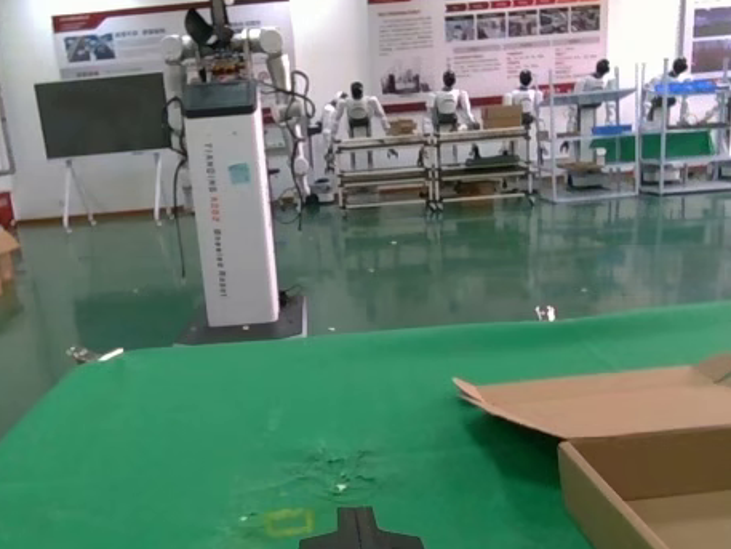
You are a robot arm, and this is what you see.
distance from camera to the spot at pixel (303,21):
6.47 m
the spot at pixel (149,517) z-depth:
0.51 m
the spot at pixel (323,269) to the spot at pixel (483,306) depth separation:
0.80 m
